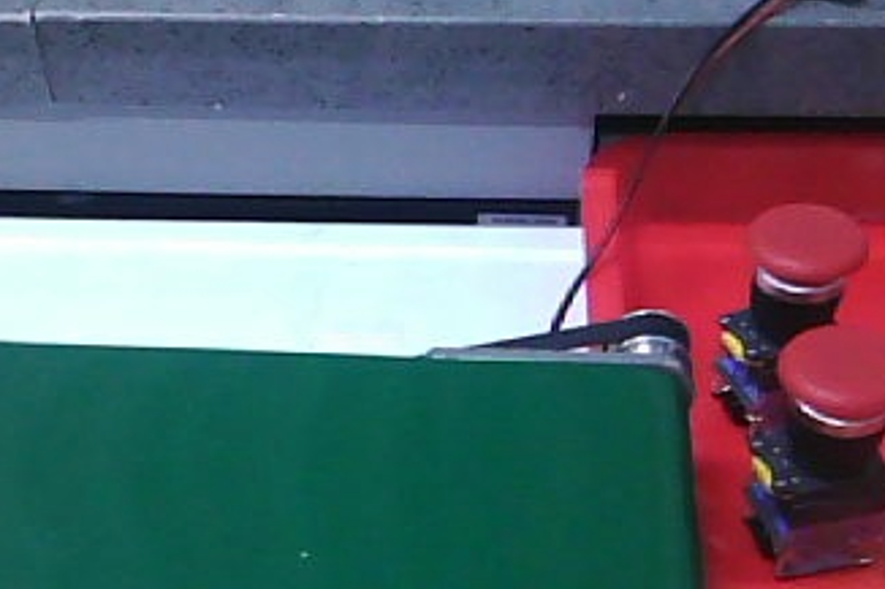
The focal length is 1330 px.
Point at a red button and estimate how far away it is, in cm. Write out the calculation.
Position in the image: (813, 245)
Edges: (750, 244), (867, 244)
Apparent size = 867 - 750 = 117 px
True size ≈ 3.5 cm
Distance = focal length × true size / apparent size = 1330 × 3.5 / 117 = 39.8 cm
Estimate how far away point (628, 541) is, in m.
0.351
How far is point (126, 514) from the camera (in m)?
0.363
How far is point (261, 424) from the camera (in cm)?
38.7
